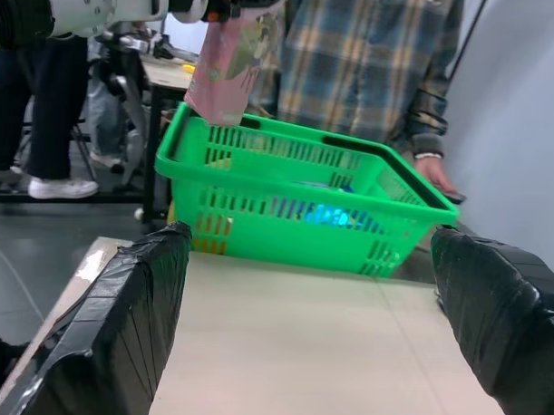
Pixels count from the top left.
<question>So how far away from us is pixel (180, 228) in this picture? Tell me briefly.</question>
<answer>Close to 10.1 cm.</answer>
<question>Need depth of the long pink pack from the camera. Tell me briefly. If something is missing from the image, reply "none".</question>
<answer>Estimated at 43.7 cm.</answer>
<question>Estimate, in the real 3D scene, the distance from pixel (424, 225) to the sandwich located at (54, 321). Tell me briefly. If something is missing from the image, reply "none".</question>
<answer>none</answer>
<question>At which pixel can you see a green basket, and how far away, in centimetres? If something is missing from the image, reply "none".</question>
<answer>(296, 206), 47.9 cm</answer>
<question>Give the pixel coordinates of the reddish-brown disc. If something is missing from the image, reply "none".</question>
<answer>none</answer>
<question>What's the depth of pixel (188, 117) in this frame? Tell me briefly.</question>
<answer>The camera is 60.9 cm from pixel (188, 117).</answer>
